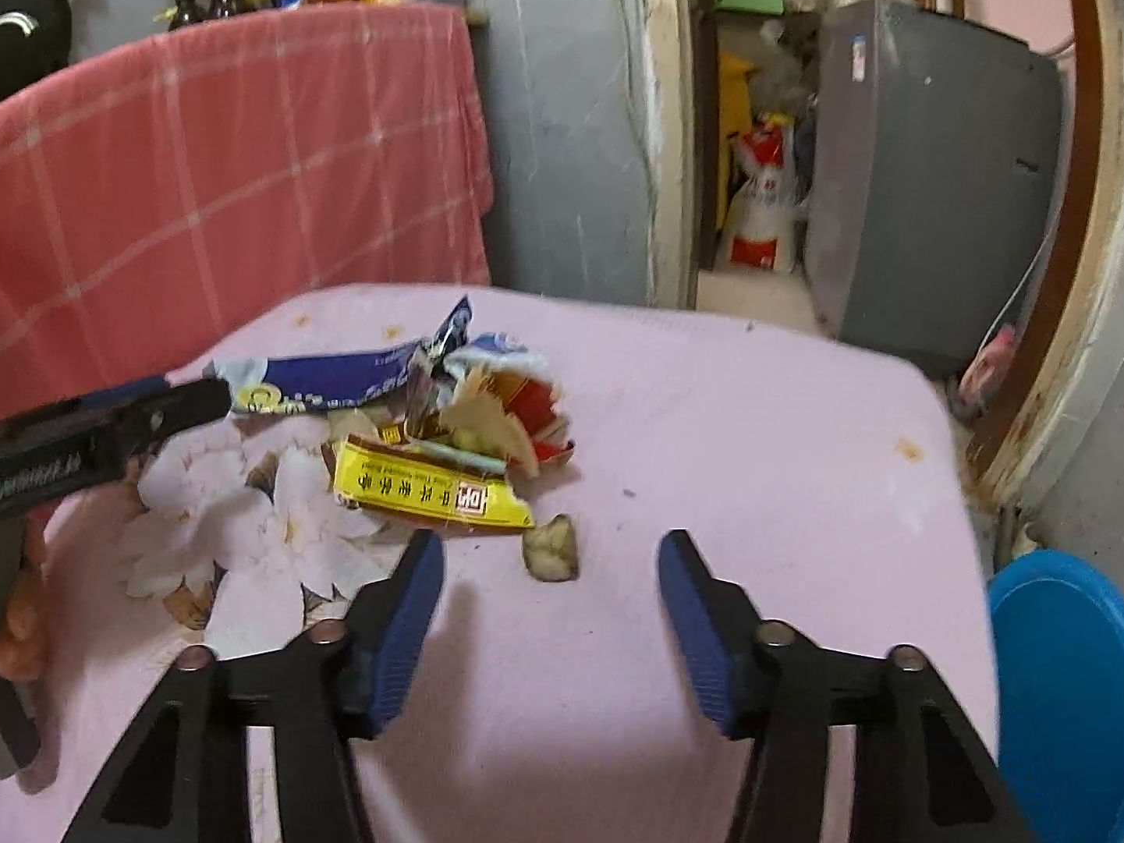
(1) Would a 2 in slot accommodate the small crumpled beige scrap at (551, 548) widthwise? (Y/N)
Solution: Y.
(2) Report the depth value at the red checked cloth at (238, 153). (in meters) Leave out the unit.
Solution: 0.259
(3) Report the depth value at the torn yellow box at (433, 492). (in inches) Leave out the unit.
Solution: 5.8
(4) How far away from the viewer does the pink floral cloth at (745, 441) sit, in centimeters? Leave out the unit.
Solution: 17.3
